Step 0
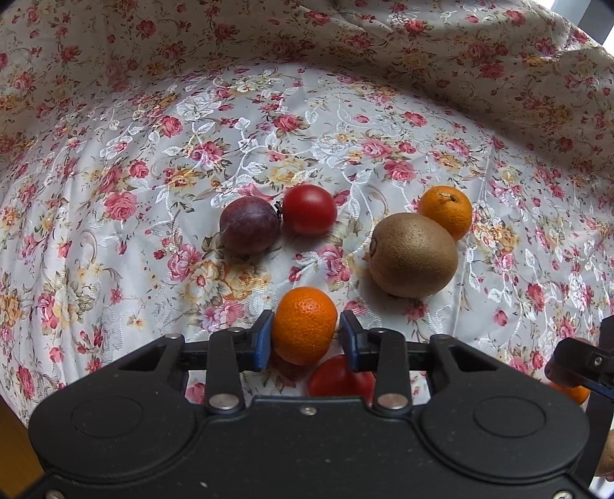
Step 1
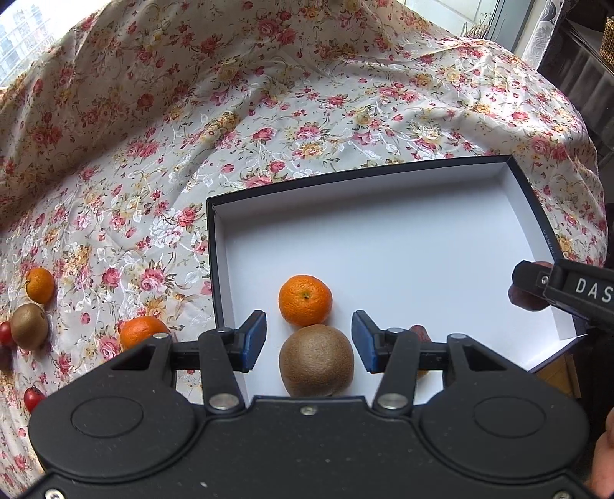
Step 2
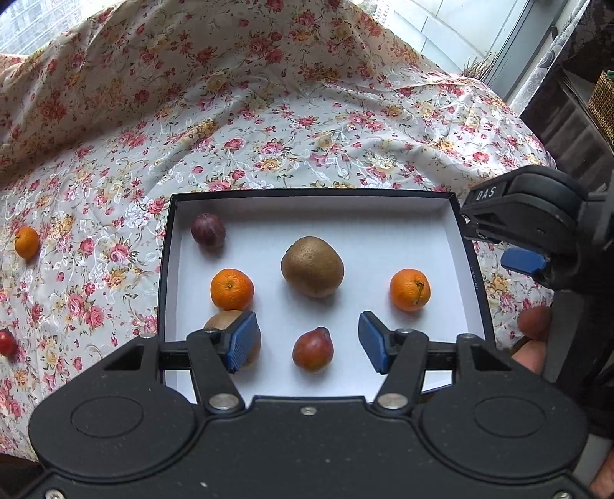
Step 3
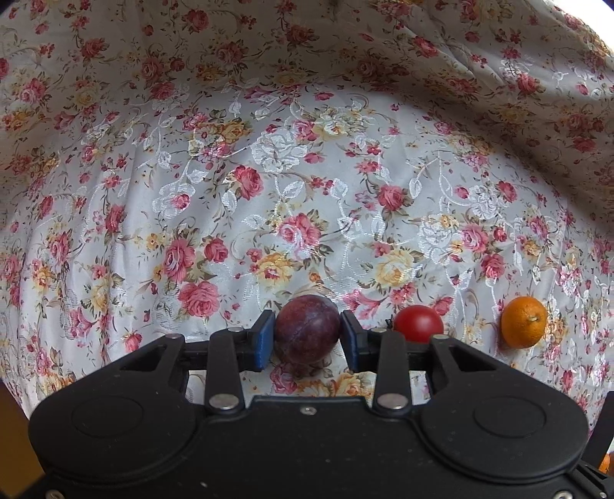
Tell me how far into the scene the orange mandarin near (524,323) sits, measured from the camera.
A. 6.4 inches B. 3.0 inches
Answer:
A. 6.4 inches
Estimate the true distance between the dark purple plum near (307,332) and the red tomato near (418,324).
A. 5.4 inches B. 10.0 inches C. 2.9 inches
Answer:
C. 2.9 inches
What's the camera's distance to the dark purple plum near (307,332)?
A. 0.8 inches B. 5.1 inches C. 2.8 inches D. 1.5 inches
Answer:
B. 5.1 inches
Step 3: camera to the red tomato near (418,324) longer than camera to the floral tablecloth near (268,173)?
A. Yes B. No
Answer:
B. No
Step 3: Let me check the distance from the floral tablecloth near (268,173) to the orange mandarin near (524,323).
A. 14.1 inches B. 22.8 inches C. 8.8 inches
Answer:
C. 8.8 inches
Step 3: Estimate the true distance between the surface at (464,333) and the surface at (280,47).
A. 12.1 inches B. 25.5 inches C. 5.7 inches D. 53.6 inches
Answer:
A. 12.1 inches
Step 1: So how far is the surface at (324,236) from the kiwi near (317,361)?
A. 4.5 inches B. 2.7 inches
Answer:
A. 4.5 inches
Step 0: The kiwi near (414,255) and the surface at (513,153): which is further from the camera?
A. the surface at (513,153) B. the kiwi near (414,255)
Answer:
A. the surface at (513,153)
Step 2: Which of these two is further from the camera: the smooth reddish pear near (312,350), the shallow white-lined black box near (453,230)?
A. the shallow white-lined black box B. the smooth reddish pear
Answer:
A. the shallow white-lined black box
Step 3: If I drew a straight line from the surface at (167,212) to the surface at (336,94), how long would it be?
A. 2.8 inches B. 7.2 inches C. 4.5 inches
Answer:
B. 7.2 inches
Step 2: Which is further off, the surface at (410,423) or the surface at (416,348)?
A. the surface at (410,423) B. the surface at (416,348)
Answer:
B. the surface at (416,348)
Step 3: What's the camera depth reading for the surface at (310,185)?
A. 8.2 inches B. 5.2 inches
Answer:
A. 8.2 inches
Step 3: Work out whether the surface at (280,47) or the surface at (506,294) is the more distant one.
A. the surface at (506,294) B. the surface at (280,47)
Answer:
B. the surface at (280,47)
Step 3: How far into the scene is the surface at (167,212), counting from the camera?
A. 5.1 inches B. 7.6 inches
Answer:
B. 7.6 inches
